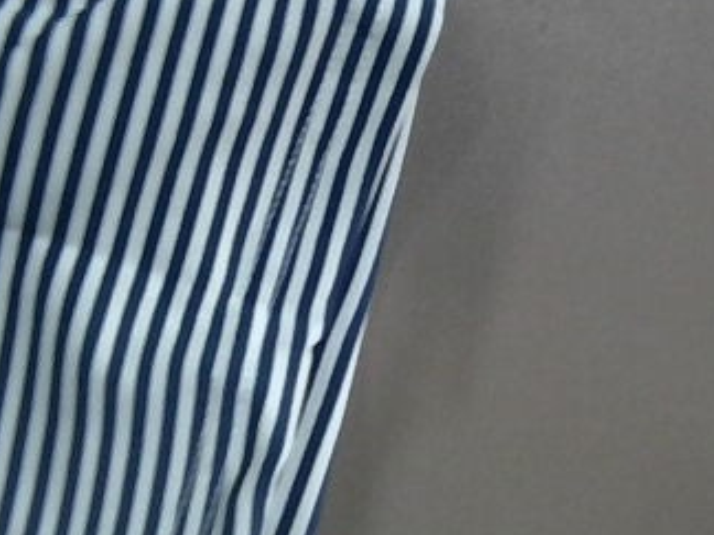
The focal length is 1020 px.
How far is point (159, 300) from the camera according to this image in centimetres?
21.3

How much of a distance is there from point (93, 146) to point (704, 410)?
0.509 feet

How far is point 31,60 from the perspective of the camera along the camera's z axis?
209mm

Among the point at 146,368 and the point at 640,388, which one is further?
the point at 640,388

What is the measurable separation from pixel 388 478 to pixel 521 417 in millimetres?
34

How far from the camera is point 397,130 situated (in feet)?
0.732

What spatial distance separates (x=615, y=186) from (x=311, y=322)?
0.266ft

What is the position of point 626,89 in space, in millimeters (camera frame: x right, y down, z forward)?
(64, -42, 242)

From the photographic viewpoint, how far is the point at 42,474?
0.689 ft

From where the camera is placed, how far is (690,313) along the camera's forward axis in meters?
0.246

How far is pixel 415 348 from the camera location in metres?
0.233

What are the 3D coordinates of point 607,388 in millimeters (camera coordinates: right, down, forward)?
(60, 29, 242)

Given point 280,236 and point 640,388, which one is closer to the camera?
point 280,236

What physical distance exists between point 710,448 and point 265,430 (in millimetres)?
111

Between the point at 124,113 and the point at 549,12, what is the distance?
0.328ft

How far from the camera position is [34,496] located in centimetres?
21.0

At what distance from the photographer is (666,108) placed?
24.4 cm

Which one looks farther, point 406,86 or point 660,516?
point 660,516

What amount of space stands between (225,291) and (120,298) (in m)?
0.022

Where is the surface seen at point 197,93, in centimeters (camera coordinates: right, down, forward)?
(-3.3, -3.6, 21.3)

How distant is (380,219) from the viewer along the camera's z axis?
8.78 inches
